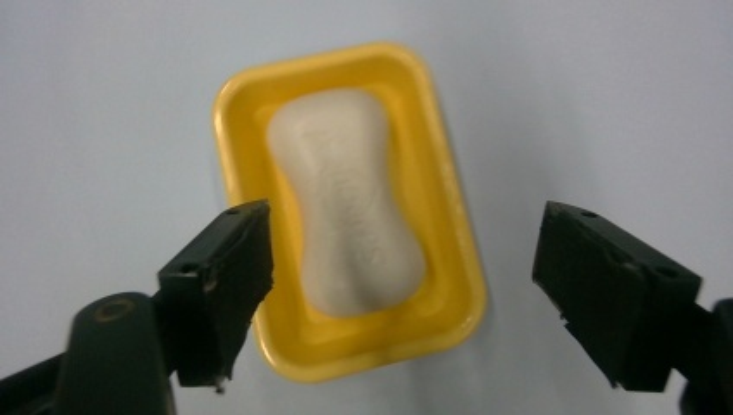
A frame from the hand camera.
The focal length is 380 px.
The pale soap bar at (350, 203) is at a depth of 14.3 centimeters.
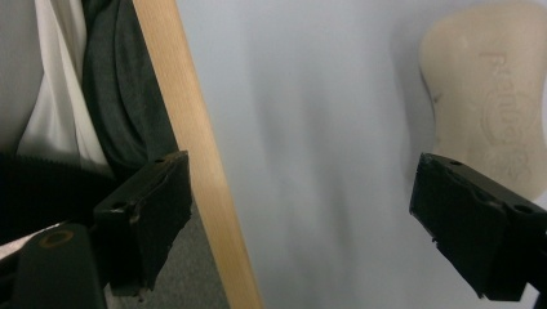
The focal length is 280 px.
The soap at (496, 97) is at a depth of 11.3 centimeters.
